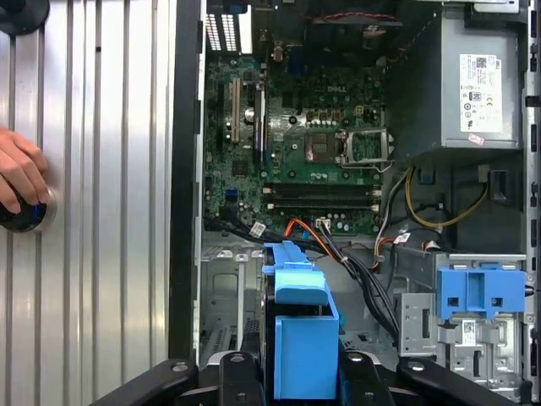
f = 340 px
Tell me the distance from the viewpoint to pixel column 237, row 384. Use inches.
3.8 in.
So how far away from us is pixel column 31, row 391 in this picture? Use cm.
46.1 cm.
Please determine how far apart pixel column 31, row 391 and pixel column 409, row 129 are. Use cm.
60.9 cm.
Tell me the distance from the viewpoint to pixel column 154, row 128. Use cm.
47.8 cm.
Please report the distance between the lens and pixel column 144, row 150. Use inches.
18.7 in.
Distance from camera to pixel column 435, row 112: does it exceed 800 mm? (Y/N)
N.
